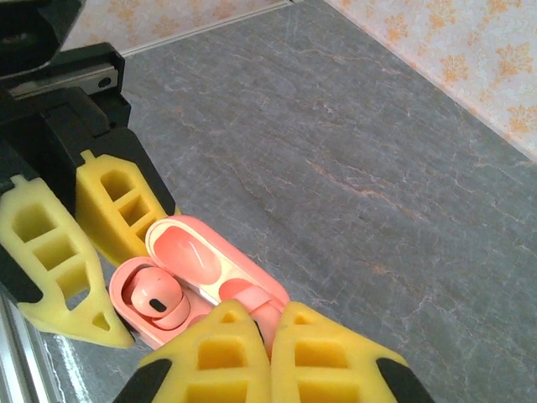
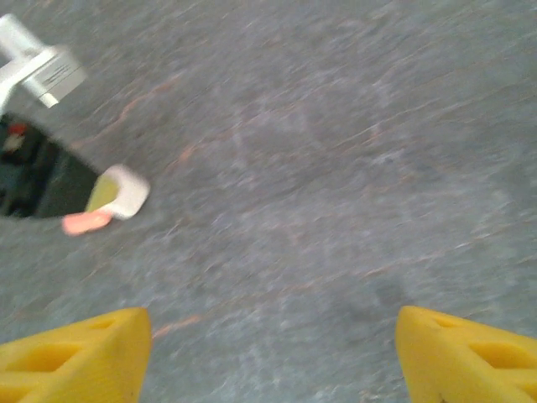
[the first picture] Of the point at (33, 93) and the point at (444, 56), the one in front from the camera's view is the point at (33, 93).
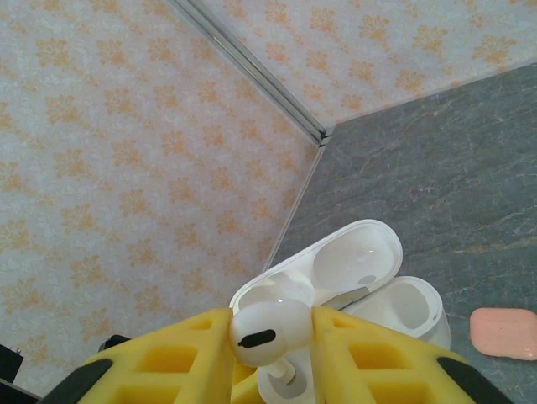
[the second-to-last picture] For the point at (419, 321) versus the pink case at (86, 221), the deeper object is the pink case at (86, 221).
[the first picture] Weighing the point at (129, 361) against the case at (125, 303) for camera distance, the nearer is the case at (125, 303).
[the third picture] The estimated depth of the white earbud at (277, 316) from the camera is 8 centimeters.
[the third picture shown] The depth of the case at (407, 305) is 10 centimeters.
